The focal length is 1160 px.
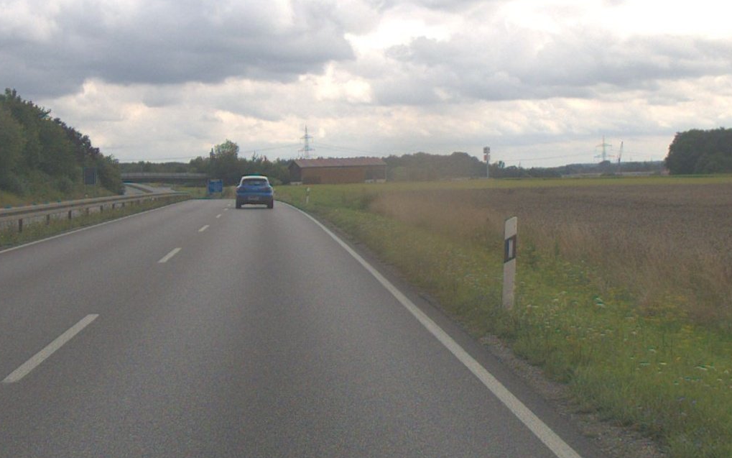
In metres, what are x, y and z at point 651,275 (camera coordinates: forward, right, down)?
(17.20, 4.15, 0.64)

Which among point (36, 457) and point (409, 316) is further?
point (409, 316)

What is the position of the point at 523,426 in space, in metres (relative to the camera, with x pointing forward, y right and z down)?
(7.20, 0.95, 1.15)

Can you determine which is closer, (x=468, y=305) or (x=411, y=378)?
(x=411, y=378)

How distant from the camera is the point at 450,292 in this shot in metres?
14.4

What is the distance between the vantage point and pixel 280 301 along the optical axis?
552 inches

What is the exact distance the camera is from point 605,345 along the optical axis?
32.0 ft

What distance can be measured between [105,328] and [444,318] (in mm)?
3541

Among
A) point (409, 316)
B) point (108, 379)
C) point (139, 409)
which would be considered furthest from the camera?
point (409, 316)

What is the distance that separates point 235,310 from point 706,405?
265 inches

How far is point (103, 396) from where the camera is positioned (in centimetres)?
797

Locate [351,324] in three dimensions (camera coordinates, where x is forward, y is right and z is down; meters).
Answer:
(11.81, -0.15, 0.92)

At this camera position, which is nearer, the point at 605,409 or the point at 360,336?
the point at 605,409

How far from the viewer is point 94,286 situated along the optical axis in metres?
15.7

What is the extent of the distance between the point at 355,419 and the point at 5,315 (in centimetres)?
639

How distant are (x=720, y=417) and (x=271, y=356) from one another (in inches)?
153

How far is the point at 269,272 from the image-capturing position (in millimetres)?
18183

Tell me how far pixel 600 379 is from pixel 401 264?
37.9ft

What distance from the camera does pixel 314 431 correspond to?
6956 millimetres

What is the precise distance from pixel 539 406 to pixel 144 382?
9.51 ft

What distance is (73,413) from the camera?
7.47 meters

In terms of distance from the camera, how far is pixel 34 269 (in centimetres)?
1913

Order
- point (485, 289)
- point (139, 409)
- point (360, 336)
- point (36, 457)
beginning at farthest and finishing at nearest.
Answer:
point (485, 289) > point (360, 336) > point (139, 409) > point (36, 457)
